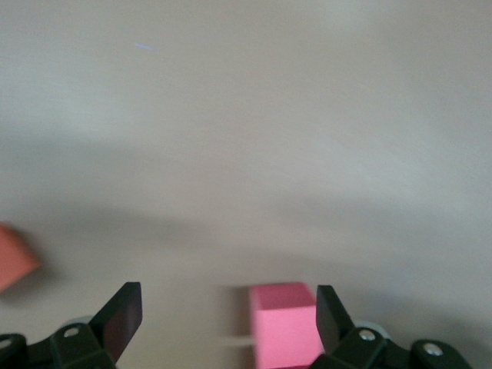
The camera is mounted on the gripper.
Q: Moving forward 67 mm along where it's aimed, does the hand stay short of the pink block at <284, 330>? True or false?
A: true
